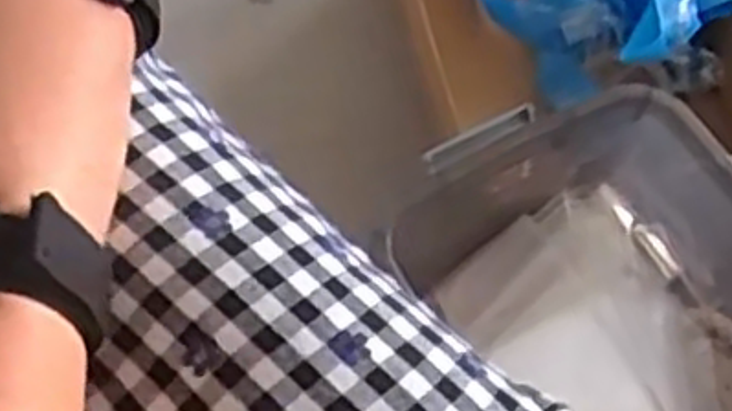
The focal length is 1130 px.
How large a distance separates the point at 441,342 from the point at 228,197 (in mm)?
80

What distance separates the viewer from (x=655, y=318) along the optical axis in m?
0.840

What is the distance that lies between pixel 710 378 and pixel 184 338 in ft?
1.930

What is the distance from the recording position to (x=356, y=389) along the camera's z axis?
1.052 ft

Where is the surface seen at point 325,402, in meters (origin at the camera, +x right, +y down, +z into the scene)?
(-0.011, 0.056, 0.319)

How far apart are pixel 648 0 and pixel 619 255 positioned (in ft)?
0.806

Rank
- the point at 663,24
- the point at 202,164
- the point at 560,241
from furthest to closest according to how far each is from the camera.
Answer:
the point at 663,24 → the point at 560,241 → the point at 202,164

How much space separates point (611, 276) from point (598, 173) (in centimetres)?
7.8

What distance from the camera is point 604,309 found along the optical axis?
79.5 cm

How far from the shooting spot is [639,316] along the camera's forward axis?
0.827 metres

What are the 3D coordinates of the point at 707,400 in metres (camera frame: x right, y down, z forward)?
(0.250, 0.143, 0.823)

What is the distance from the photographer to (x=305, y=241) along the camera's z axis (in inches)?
13.84

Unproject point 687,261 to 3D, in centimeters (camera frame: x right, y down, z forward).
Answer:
(23.8, 4.1, 83.3)

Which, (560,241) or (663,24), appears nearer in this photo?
(560,241)

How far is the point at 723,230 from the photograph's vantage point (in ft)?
2.637

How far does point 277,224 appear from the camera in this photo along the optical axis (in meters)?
0.353

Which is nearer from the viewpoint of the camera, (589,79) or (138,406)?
(138,406)

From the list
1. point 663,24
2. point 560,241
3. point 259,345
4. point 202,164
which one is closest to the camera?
point 259,345

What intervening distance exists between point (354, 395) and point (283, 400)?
20mm

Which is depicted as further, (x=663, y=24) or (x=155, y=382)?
(x=663, y=24)

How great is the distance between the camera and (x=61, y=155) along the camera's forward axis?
11.94 inches

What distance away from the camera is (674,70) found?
3.323 ft

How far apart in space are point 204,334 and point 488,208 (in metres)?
0.592
